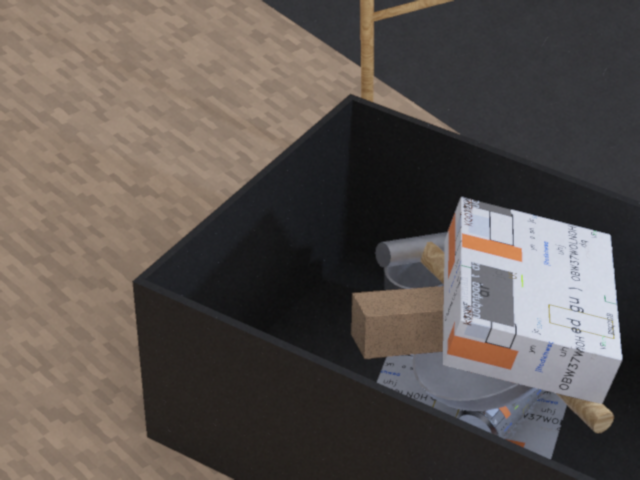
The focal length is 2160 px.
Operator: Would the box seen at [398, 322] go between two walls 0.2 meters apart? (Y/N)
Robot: Y
